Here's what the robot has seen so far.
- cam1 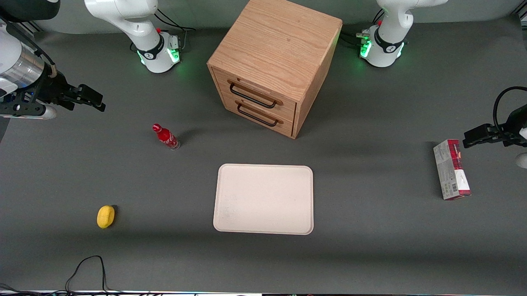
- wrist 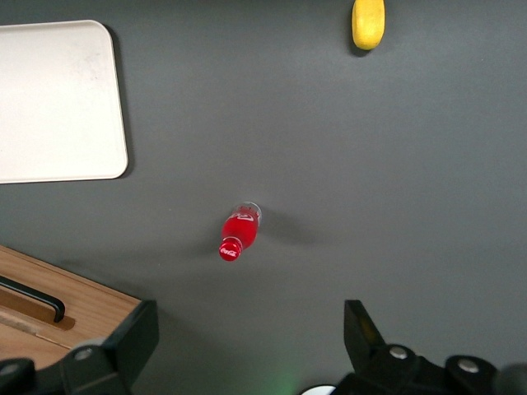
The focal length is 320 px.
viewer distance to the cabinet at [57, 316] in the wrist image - 51.0 centimetres
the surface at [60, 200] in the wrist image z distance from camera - 61.1 centimetres
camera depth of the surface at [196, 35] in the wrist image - 54.5 centimetres
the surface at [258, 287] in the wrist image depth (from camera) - 62.8 centimetres
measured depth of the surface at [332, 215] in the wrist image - 59.6 centimetres
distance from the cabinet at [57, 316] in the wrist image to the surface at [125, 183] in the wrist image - 24.8 centimetres
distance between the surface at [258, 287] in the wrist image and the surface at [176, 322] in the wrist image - 18.8 centimetres
